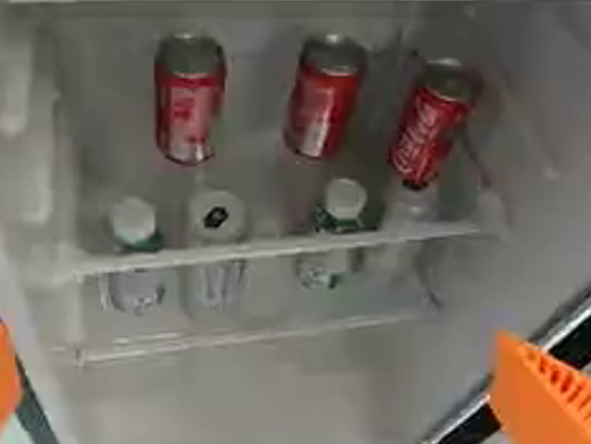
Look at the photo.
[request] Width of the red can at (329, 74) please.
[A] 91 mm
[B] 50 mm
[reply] [B]
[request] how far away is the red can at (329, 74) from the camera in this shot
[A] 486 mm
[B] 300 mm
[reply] [A]
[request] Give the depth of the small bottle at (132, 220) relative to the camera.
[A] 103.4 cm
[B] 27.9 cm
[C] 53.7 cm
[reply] [C]
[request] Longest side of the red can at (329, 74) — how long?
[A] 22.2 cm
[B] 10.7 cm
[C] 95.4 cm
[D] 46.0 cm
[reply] [B]
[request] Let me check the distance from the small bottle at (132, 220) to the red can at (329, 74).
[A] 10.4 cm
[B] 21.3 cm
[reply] [B]
